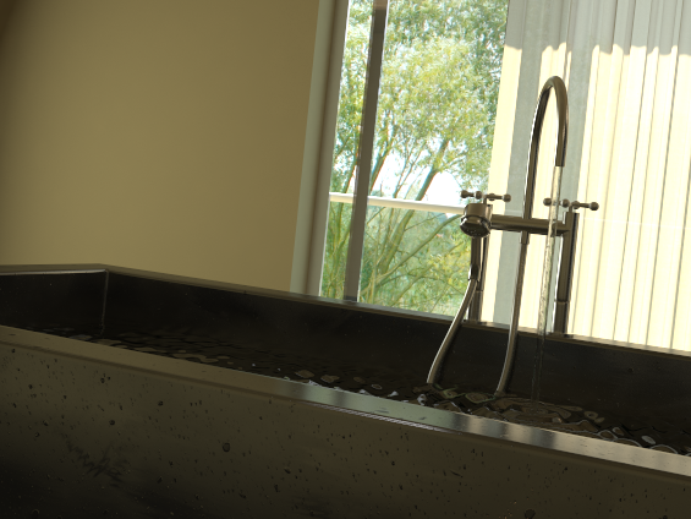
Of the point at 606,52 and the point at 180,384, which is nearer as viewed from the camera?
the point at 180,384

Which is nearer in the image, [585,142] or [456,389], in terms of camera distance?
[456,389]

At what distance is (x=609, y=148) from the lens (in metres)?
4.10

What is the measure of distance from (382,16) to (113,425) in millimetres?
3726

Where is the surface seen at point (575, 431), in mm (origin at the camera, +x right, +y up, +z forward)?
(349, -260, 1687)

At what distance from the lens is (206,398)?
1146 millimetres

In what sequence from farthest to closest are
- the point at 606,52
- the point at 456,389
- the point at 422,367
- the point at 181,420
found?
the point at 606,52 > the point at 422,367 > the point at 456,389 > the point at 181,420

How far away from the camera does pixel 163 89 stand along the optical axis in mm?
4946

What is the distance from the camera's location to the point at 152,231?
4.98 m

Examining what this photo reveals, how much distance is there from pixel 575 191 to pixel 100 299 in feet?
7.49

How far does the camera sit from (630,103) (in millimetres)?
4063

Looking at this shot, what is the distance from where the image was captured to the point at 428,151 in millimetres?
4601

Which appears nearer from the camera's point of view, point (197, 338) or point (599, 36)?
point (197, 338)

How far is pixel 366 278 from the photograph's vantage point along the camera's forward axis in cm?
473

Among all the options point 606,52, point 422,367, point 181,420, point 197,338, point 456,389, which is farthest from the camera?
point 606,52

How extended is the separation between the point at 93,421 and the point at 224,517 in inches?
7.5

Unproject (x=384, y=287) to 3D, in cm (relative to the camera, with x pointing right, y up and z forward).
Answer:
(17, -12, 469)

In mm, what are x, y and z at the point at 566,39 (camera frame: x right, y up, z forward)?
(844, 838, 4145)

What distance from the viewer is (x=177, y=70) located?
492cm

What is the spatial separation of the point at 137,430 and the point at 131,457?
1.2 inches

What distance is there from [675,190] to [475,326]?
86.5 inches

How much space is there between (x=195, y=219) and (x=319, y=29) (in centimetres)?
102

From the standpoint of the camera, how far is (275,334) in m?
2.21
